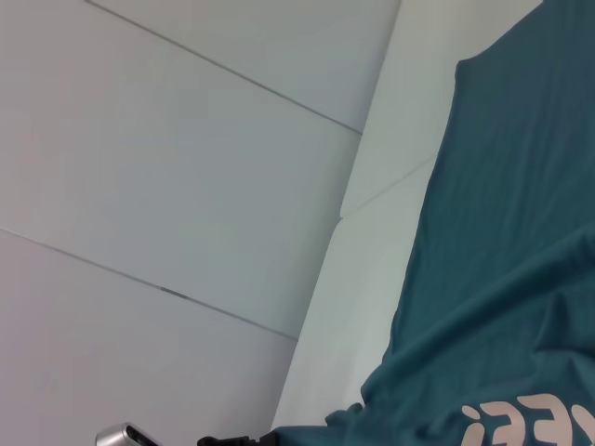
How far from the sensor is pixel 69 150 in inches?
35.36

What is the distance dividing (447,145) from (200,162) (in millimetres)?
475

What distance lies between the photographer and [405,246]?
2.143 feet

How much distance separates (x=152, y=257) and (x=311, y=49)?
0.489m

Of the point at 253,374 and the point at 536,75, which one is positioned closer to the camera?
the point at 536,75

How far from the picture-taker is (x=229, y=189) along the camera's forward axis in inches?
38.15

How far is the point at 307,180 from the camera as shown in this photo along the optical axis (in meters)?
1.018

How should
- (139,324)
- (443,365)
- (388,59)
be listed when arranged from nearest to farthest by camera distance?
(443,365)
(139,324)
(388,59)

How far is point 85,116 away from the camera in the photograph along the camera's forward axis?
36.01 inches

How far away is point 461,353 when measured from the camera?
445mm

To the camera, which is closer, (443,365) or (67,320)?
(443,365)

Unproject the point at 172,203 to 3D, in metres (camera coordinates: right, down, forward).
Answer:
(-0.217, -0.038, 0.935)

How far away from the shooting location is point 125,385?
0.862 metres

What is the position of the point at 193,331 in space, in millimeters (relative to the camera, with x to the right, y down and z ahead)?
(-176, 170, 909)

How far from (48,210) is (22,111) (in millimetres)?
163

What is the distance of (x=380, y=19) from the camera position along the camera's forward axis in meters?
1.127

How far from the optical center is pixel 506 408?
363 millimetres

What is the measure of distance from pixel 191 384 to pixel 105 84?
1.664 ft

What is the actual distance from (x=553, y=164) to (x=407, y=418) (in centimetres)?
22.9

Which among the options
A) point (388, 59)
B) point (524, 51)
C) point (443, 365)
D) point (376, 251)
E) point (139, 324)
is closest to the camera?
point (443, 365)

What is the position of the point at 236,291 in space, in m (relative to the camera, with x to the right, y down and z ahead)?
(-0.112, 0.109, 0.942)

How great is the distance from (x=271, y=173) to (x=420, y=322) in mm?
527

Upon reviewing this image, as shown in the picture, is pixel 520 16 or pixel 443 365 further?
pixel 520 16
